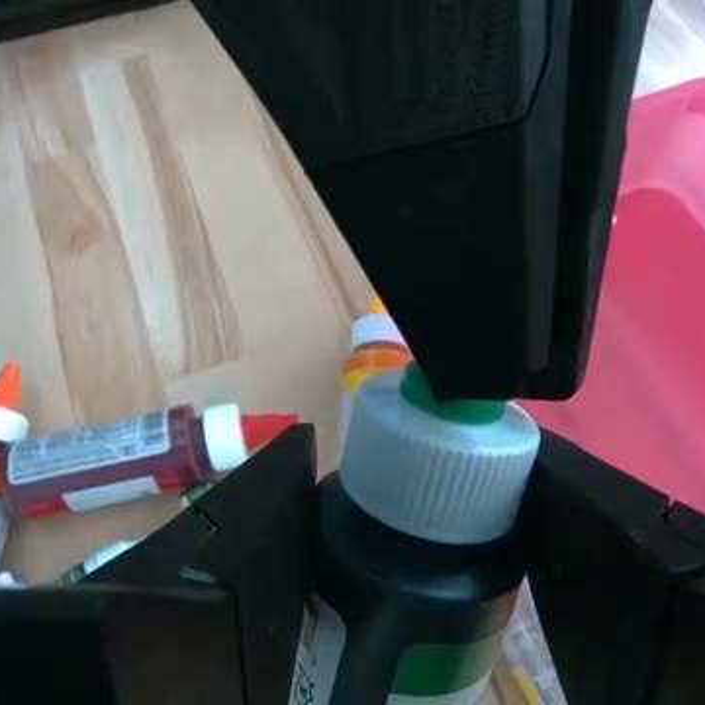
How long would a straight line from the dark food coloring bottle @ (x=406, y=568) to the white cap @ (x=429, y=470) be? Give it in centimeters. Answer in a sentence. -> In the real scene, the dark food coloring bottle @ (x=406, y=568) and the white cap @ (x=429, y=470) are separated by 1.4 centimetres, point to point.
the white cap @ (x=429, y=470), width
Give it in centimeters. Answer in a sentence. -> The span of the white cap @ (x=429, y=470) from edge to edge is 2.6 centimetres.
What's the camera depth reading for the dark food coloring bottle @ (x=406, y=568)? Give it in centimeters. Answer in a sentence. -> Relative to the camera, the dark food coloring bottle @ (x=406, y=568) sits at a depth of 8.5 centimetres.
